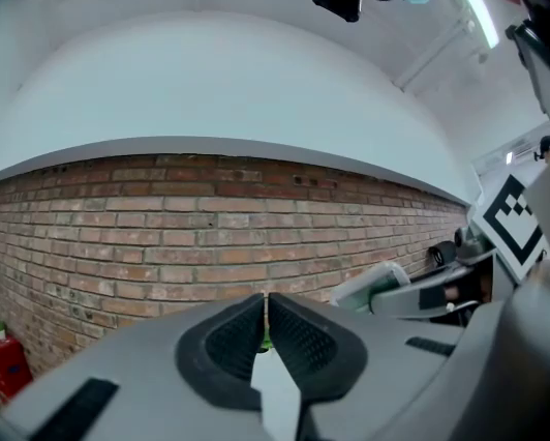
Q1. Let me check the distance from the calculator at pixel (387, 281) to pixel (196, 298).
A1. 48.8 centimeters

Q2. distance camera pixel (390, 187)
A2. 82.5 centimeters

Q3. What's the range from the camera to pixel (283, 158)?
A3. 56.2 centimeters

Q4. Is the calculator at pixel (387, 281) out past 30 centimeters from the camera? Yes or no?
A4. no

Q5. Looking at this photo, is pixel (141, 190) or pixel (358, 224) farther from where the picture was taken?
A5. pixel (358, 224)

